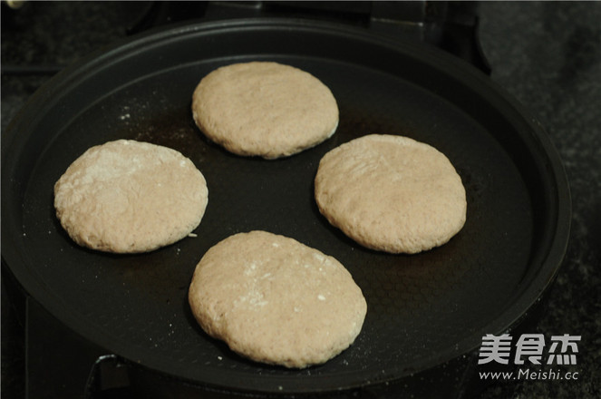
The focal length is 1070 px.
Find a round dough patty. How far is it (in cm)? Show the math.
Location: (276, 300)
Edge pixels: (194, 275), (361, 326)
Apparent span = sqrt((361 - 194)^2 + (326 - 275)^2) = 175 px
Actual span: about 9.2 cm
Depth = focal length * actual span / apparent span = 1070 * 9.2 / 175 = 56.3 cm
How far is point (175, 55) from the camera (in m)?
0.718
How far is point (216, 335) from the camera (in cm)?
56.0
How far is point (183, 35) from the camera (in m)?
0.715
